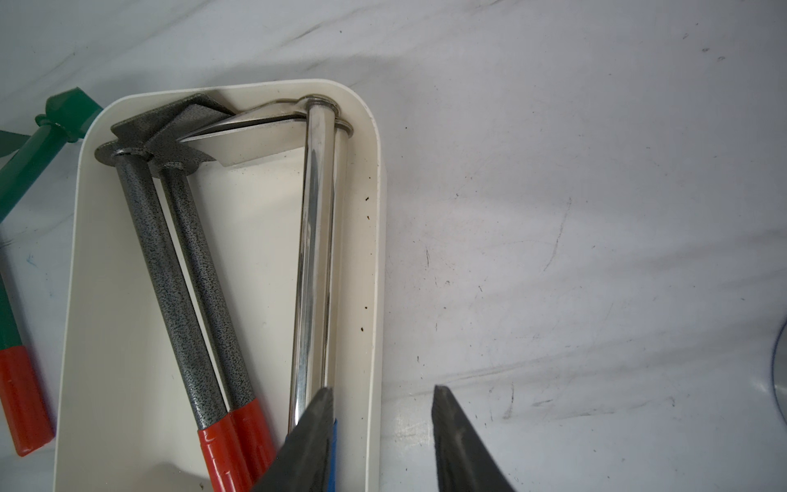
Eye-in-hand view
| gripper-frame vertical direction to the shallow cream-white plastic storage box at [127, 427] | down |
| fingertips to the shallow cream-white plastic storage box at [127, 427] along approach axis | 10 cm |
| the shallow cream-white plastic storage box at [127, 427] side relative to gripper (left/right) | left |
